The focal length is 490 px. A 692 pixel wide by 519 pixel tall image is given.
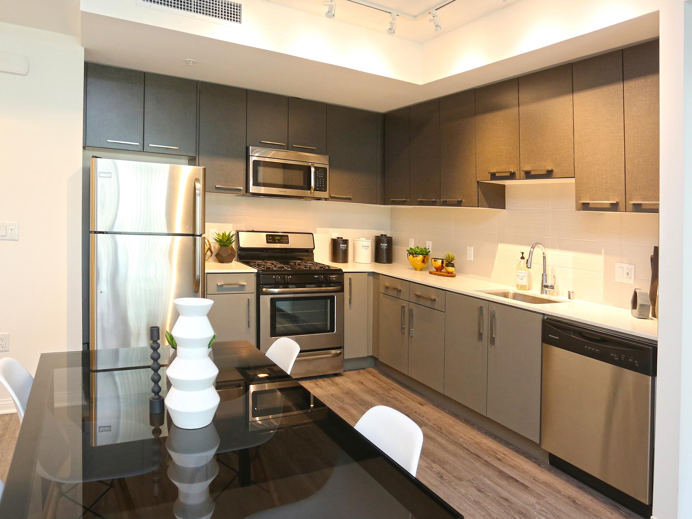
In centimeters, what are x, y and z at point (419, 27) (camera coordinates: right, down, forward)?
(52, -162, 343)

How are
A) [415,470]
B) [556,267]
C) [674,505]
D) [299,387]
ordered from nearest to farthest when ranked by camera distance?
[415,470] < [299,387] < [674,505] < [556,267]

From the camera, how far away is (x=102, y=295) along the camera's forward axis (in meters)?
3.18

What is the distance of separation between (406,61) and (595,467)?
2.87 meters

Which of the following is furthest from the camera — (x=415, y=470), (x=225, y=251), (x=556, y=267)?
(x=225, y=251)

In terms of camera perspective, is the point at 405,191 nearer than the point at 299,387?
No

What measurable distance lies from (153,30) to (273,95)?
1.39 meters

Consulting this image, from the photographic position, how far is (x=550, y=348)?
2.63 m

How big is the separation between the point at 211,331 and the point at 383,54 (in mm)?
2792

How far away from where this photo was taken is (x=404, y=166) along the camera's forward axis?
440 centimetres

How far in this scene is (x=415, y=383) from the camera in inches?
152

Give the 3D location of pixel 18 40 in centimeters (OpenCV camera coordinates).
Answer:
(-215, -144, 318)

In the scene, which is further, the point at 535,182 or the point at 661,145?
the point at 535,182

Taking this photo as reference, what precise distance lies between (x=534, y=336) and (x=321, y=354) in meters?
1.89

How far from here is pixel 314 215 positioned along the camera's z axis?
469cm

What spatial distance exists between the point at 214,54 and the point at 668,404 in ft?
10.3

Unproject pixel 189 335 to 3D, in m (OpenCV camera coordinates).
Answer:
(-0.44, 0.21, 1.36)

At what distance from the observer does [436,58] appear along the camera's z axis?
3.54 metres

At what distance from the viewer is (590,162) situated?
2.73 metres

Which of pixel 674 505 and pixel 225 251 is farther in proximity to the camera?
pixel 225 251

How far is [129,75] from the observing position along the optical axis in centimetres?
354

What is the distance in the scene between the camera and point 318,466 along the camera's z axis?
1.13m

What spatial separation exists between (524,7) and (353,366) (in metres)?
3.04
